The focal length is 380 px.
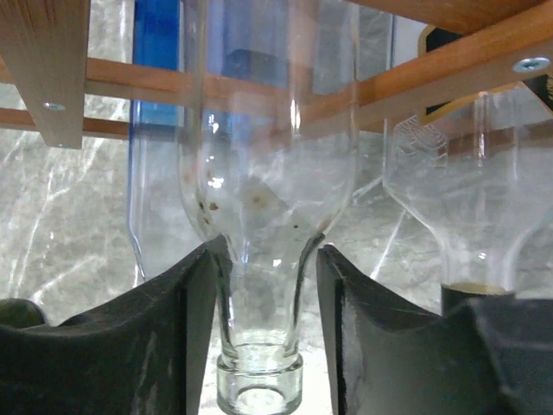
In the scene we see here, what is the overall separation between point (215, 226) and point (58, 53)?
0.201ft

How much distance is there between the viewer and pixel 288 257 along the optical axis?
12.0 cm

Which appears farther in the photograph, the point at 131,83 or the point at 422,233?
the point at 422,233

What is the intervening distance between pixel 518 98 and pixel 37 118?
18.9cm

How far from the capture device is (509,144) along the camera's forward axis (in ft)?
0.425

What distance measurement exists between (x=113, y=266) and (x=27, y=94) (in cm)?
22.4

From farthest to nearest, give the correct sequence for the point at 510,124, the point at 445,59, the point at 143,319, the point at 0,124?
the point at 0,124, the point at 510,124, the point at 445,59, the point at 143,319

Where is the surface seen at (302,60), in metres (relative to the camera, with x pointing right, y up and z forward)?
(0.007, 0.042, 0.106)

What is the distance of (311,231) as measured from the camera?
0.120m

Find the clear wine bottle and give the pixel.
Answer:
(269,173)

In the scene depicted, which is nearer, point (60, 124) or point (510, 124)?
point (510, 124)

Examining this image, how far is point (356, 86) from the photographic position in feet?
0.395

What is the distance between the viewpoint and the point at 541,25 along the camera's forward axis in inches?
2.99

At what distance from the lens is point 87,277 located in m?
0.334

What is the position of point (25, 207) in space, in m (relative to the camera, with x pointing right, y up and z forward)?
(-0.243, 0.000, 0.363)

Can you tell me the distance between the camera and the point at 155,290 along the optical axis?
96 mm

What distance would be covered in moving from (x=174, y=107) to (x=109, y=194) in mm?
170

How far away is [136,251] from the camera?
0.618 feet
